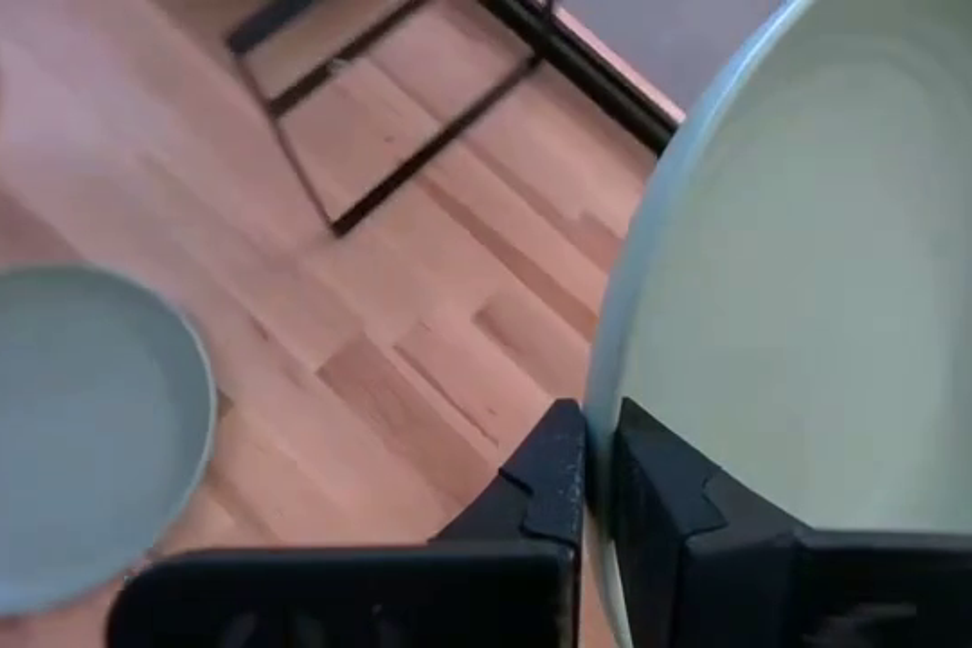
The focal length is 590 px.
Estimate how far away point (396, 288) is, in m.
0.377
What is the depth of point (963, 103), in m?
0.150
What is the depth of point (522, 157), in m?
0.413
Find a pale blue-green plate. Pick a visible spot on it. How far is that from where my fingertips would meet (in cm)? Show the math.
Where the fingertips would meet: at (593, 423), depth ≈ 10.9 cm
Pale blue-green plate: at (81, 371), depth ≈ 33.7 cm
Ahead = object depth − fingertip depth = 33.7 − 10.9 = 22.8 cm
Right of the fingertips ≈ -27.6 cm
Down from the fingertips ≈ 0.9 cm
Distance = √(ahead² + right² + down²) = √(22.8² + (-27.6)² + 0.9²) = 35.8 cm
